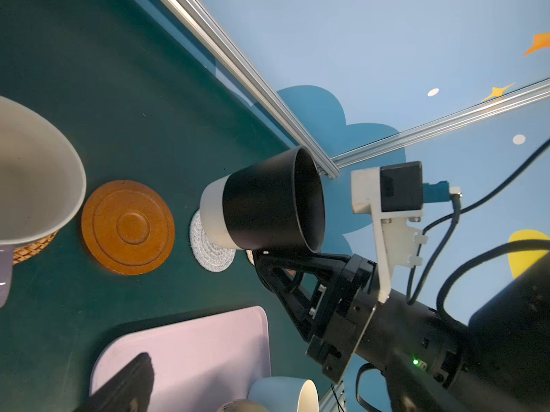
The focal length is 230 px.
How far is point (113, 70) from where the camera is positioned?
308 mm

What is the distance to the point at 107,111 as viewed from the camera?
28.8 centimetres

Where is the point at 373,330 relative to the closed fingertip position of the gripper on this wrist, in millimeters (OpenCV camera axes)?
(71, 21, 65)

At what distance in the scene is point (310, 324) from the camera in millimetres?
183

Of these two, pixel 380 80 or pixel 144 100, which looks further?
pixel 380 80

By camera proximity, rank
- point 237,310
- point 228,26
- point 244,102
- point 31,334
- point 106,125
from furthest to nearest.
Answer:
point 244,102 > point 228,26 > point 237,310 > point 106,125 > point 31,334

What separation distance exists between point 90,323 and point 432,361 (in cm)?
29.9

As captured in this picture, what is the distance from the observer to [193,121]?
412 millimetres

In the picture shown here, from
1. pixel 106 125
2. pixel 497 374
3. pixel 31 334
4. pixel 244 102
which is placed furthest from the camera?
pixel 244 102

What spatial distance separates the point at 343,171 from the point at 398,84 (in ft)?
1.099

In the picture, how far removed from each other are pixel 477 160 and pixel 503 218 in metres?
0.162

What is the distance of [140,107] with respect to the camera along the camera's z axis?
329 millimetres

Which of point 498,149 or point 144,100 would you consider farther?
point 498,149

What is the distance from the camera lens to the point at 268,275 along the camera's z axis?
20.6 centimetres

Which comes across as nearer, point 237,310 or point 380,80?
point 237,310

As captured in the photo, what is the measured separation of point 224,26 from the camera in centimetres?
42.3

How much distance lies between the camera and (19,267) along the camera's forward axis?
0.188 meters

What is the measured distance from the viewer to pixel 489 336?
13.1 centimetres

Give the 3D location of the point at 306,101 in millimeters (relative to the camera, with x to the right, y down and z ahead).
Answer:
(79, -243, 610)

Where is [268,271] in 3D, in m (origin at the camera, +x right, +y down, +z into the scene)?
(-0.006, 0.057, 0.206)

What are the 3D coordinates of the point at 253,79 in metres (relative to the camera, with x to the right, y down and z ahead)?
(-0.042, -0.222, 0.460)

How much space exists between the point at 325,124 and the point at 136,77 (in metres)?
0.500

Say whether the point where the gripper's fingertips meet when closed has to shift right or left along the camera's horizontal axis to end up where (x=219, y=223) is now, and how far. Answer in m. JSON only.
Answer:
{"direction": "left", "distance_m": 0.049}

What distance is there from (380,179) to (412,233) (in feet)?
0.129

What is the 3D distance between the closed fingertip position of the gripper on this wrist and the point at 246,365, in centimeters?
36.9

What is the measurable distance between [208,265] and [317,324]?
23.8 centimetres

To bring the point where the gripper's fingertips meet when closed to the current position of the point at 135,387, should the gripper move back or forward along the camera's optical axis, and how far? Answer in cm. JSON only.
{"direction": "back", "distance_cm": 1.7}
